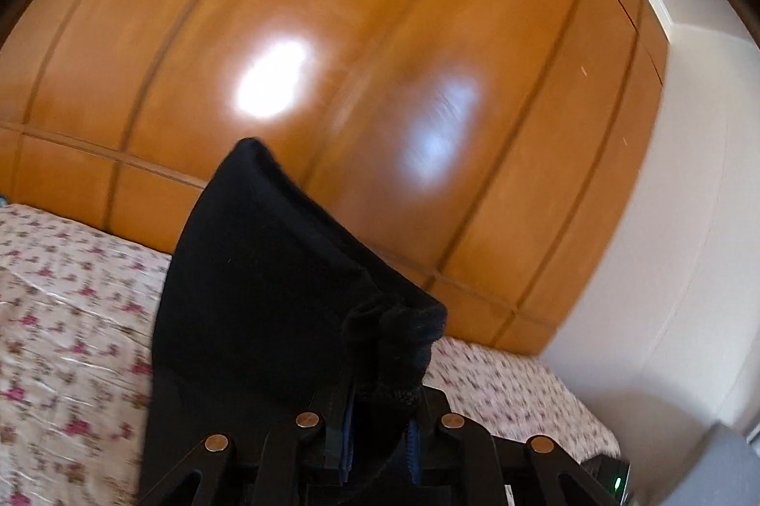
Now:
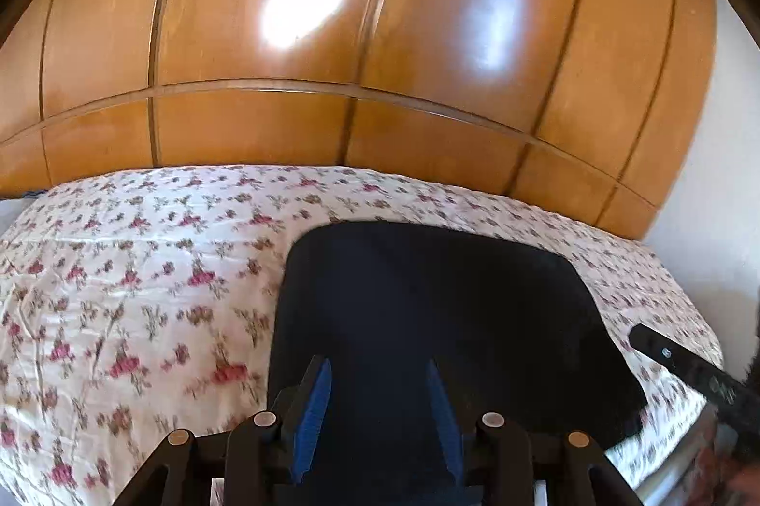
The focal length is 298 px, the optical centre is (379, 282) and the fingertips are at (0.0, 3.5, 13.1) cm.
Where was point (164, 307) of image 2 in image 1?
[110, 386]
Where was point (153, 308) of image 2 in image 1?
[100, 384]
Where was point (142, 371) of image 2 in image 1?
[94, 437]
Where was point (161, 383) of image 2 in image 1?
[110, 451]
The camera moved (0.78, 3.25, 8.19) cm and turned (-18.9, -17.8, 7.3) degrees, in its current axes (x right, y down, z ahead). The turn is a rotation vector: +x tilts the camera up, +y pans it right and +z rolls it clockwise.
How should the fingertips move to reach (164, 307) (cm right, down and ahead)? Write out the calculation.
Match in image 1: (110, 386)
Lens distortion: too large to triangulate
Depth: about 22.7 cm
Right of the camera: about -20.3 cm
Down from the camera: about 2.4 cm
From the fingertips = (right, down, depth) - fingertips = (-20.3, 2.4, 22.7) - (0.0, 3.5, 13.1) = (-20.3, -1.1, 9.6) cm
Is that point where the fingertips would close? no
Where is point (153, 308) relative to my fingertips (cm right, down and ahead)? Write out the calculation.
Match in image 1: (100, 384)
Lens distortion: too large to triangulate
Depth: about 22.2 cm
Right of the camera: about -21.4 cm
Down from the camera: about 2.5 cm
From the fingertips = (right, down, depth) - fingertips = (-21.4, 2.5, 22.2) - (0.0, 3.5, 13.1) = (-21.4, -1.0, 9.1) cm
Is that point where the fingertips would close? no
